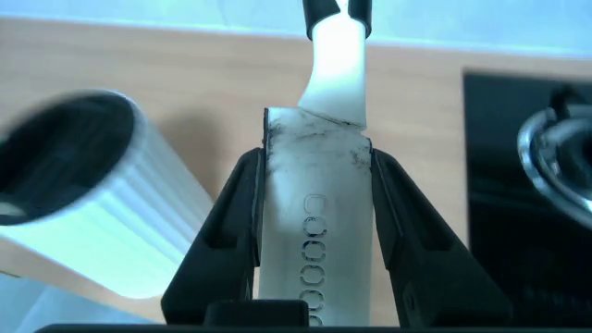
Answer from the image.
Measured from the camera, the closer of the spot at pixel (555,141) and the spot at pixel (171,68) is the spot at pixel (555,141).
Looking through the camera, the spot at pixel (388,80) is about 524 millimeters away.
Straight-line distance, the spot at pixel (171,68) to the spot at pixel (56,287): 450 millimeters.
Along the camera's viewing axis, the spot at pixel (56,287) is 375 millimeters out.
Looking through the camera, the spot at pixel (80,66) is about 708 millimeters away.
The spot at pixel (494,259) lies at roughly 341 millimeters from the camera.
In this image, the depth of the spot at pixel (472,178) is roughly 401 millimeters.
